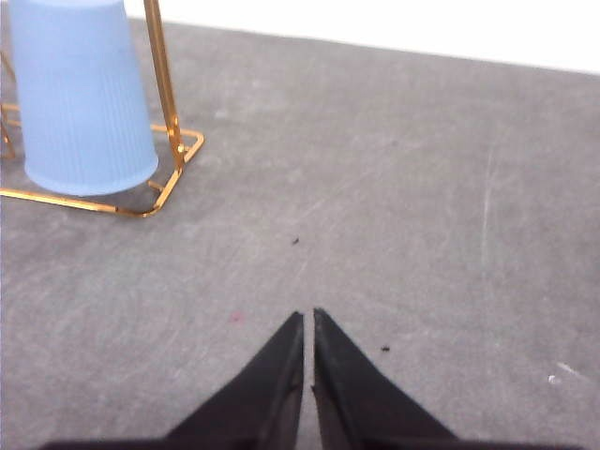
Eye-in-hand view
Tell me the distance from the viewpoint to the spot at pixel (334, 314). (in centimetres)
About 26 cm
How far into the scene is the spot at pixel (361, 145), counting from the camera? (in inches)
About 17 in
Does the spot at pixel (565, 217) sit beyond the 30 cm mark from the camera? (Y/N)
Y
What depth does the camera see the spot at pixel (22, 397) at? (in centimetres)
About 21 cm
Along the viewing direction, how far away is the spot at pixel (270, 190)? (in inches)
About 14 in
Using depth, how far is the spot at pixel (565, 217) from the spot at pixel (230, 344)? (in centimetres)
About 29 cm
